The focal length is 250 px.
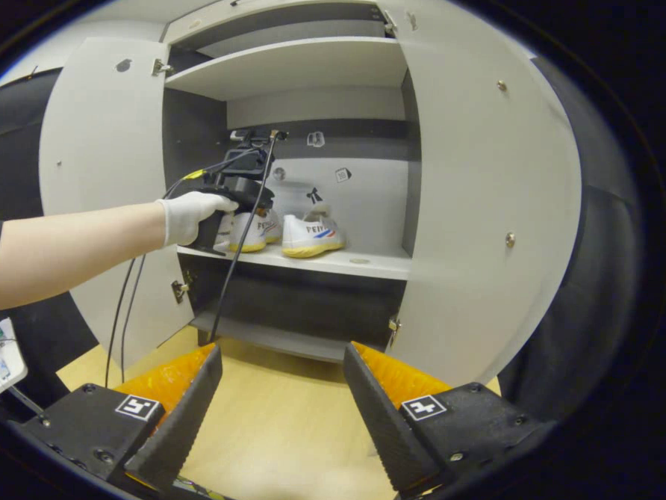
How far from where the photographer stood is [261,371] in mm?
488

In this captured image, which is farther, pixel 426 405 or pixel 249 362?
pixel 249 362

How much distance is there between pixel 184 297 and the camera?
1.490ft

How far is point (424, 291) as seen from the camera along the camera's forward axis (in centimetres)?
29.5

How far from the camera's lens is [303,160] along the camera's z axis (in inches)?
23.09

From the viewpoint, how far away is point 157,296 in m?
0.377

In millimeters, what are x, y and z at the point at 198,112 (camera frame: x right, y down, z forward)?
(-311, -404, 435)

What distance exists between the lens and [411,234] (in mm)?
504

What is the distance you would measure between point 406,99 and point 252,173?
1.326ft

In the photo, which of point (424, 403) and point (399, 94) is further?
point (399, 94)

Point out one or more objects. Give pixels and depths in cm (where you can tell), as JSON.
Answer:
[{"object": "held shoe", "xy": [255, 232]}, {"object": "pale wooden floor", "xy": [278, 431], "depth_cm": 32.7}, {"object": "shelf", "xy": [366, 262], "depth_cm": 40.8}, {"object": "shoe cabinet", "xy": [188, 140], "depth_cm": 42.7}]

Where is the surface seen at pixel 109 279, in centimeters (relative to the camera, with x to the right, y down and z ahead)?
(-36.7, 5.4, 26.5)

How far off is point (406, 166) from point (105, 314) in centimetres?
73.5

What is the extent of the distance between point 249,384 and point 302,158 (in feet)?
2.132

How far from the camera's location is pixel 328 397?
1.423ft

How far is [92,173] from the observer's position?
20.8cm

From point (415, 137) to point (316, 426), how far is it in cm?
66.5

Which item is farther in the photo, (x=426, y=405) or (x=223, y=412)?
(x=223, y=412)
